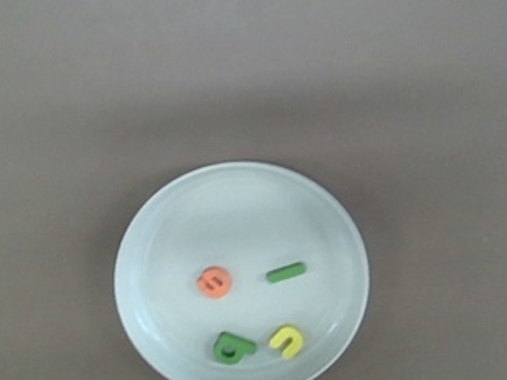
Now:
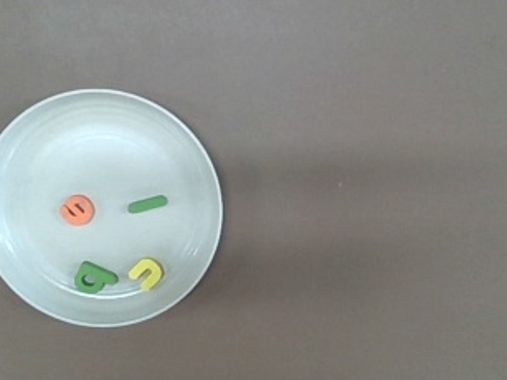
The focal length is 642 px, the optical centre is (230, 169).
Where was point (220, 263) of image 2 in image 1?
[364, 327]
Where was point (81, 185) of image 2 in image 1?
[218, 257]
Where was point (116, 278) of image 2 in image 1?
[255, 347]
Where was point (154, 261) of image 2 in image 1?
[295, 329]
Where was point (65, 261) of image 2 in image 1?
[202, 334]
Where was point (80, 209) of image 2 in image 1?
[217, 281]
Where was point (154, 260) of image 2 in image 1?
[295, 327]
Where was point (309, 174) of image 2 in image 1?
[454, 231]
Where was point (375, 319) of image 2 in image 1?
out of view
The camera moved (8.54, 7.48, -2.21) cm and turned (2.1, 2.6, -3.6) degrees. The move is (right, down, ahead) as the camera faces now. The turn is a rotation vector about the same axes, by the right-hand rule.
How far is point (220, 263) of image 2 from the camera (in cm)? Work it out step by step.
Match in image 1: (364, 327)
Lens distortion: small
Corrected for the turn = (364, 327) rotated by (-2.1, -2.6, 3.6) degrees = (324, 358)
Shift in x = 324 - 220 = 104 px
Pixels from centre = 324 - 230 = 94 px
Depth = (focal length · move right - pixels from centre · move ahead) / shift = (642 · 8.54 - 94 · (-2.21)) / 104 = (5482.68 - (-207.74)) / 104 = 5690.42 / 104 = 54.7 cm
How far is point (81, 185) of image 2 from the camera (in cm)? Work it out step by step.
Match in image 1: (218, 257)
Lens distortion: small
Corrected for the turn = (218, 257) rotated by (-2.1, -2.6, 3.6) degrees = (182, 279)
Shift in x = 182 - 81 = 101 px
Pixels from centre = 182 - 230 = -48 px
Depth = (focal length · move right - pixels from centre · move ahead) / shift = (642 · 8.54 - (-48) · (-2.21)) / 101 = (5482.68 - 106.08) / 101 = 5376.6 / 101 = 53.2 cm
